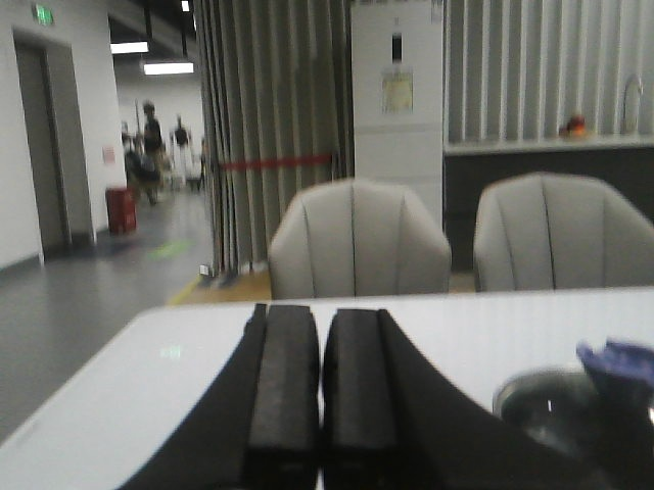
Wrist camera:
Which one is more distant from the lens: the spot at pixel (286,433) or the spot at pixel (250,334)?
spot at pixel (250,334)
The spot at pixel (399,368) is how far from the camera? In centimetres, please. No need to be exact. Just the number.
8
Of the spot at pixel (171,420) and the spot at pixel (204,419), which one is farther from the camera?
spot at pixel (171,420)
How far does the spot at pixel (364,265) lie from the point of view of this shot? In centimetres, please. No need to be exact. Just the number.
137
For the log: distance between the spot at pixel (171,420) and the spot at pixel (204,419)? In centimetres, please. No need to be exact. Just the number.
53
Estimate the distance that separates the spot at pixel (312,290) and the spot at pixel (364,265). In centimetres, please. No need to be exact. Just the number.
16
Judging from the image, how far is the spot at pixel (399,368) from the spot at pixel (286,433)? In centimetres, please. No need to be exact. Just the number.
2
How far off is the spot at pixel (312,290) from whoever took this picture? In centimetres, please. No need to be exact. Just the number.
133
